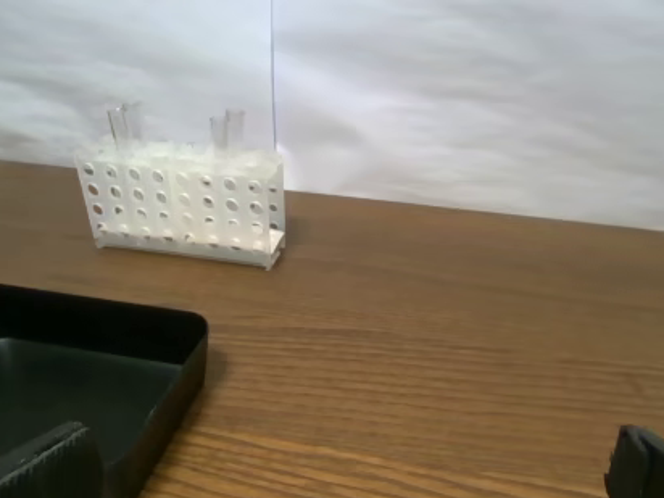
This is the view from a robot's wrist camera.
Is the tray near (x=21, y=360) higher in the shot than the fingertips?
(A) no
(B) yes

B

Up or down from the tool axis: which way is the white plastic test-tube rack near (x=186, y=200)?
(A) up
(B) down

B

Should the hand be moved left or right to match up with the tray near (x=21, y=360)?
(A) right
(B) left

B

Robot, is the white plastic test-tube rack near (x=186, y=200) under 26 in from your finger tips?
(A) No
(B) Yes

B

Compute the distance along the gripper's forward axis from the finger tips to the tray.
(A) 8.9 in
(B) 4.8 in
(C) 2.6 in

A

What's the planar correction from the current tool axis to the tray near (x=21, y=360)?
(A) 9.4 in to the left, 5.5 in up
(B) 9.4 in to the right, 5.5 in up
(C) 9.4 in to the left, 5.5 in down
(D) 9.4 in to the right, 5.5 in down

C

